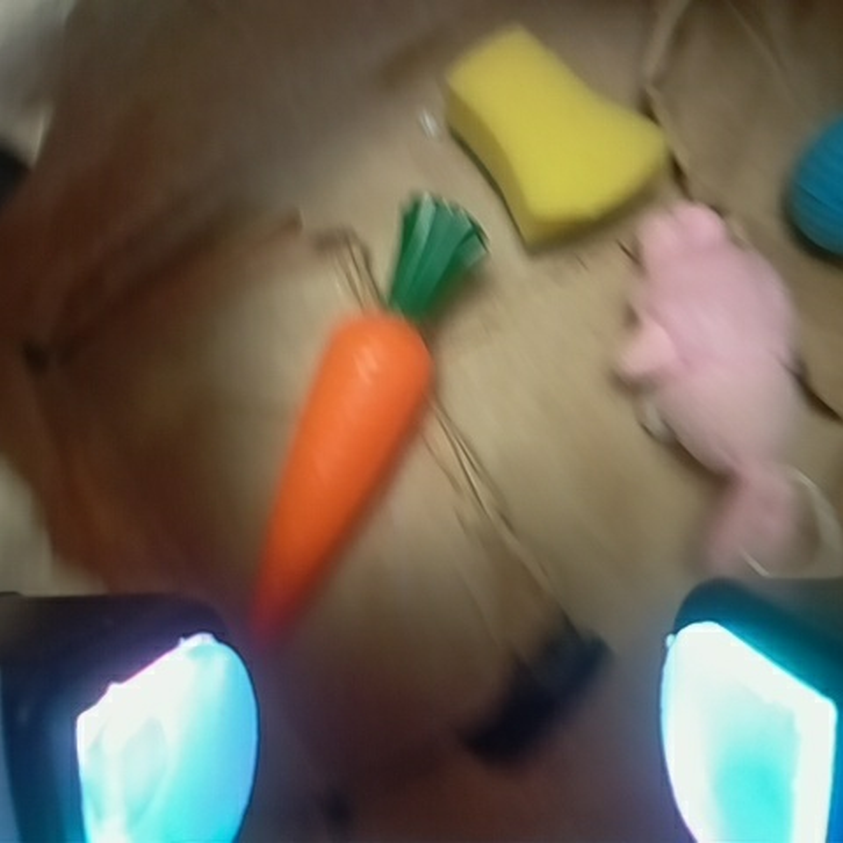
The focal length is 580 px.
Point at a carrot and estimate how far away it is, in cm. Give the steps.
Pixel: (371, 385)
Endpoints: (273, 637), (444, 202)
Apparent size = sqrt((444 - 273)**2 + (637 - 202)**2) = 467 px
Real size ~ 13.0 cm
Distance from the camera = focal length * real size / apparent size = 580 * 13.0 / 467 = 16.1 cm
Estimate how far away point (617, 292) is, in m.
0.18
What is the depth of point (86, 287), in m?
0.16
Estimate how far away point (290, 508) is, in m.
0.15
